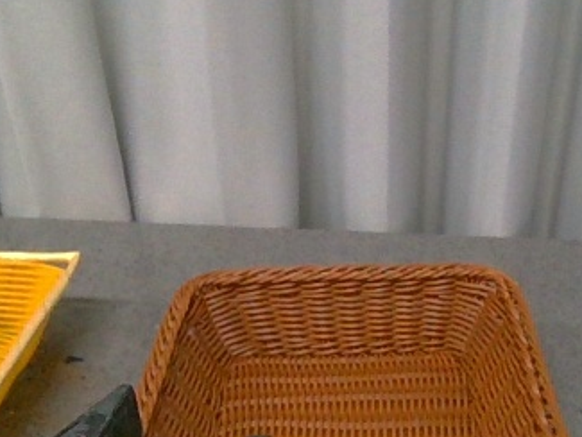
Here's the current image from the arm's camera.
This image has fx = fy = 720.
The point at (240, 378) sits 50.4 cm from the camera.
The point at (31, 398) sits 51.9 cm from the camera.
The point at (536, 239) sits 70.0 cm from the camera.
The point at (115, 235) sits 72.6 cm from the camera.
The point at (464, 260) sits 66.1 cm from the camera.
